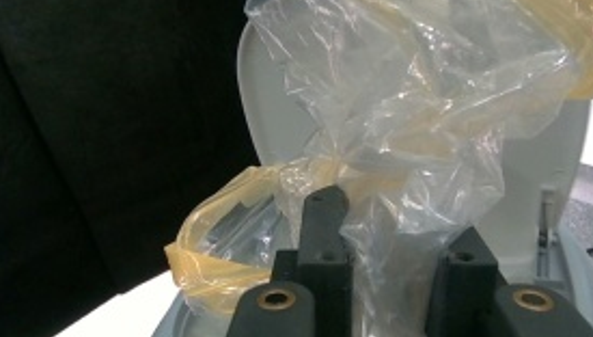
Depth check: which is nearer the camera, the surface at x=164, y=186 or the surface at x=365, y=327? The surface at x=365, y=327
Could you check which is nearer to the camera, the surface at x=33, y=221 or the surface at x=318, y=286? The surface at x=318, y=286
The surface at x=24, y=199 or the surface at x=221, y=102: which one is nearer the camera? The surface at x=24, y=199
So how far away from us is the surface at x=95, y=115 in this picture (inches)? Around 46.3 in
